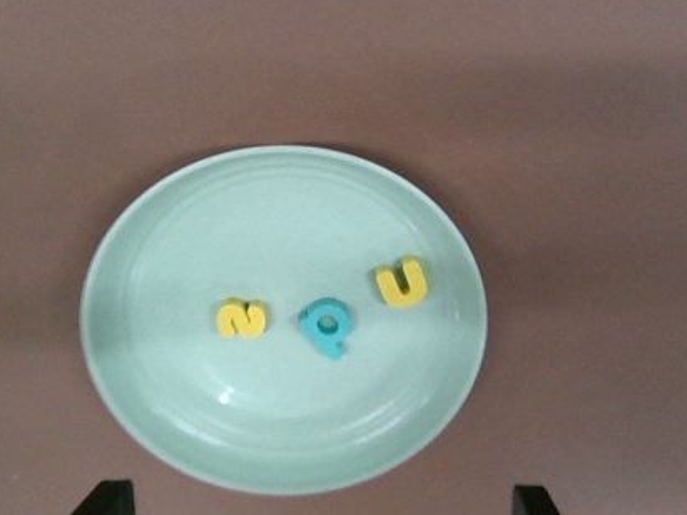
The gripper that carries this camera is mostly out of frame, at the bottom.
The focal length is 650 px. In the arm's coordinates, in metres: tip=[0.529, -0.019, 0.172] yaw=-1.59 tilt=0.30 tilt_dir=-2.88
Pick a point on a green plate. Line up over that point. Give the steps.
Green plate: at (169, 280)
Where the gripper would land: (316, 248)
Gap right in the picture: about -0.074 m
Gap up in the picture: about -0.013 m
Picture right, in the arm's axes = (cos(yaw), sin(yaw)) = (cos(-1.59), sin(-1.59)) = (-0.019, -1.000)
Picture up, in the arm's axes = (-sin(yaw), cos(yaw)) = (1.000, -0.019)
Move = gap right * picture right + gap up * picture up = -0.074 * (-0.019, -1.000) + (-0.013) * (1.000, -0.019) = (-0.012, 0.074) m
Goal = tip + move = (0.529, -0.019) + (-0.012, 0.074) = (0.517, 0.055) m
Length of the move = sqrt((-0.012)^2 + 0.074^2) = 0.075 m
Already lined up (within 0.02 m)? 0.075 >= 0.02, so no
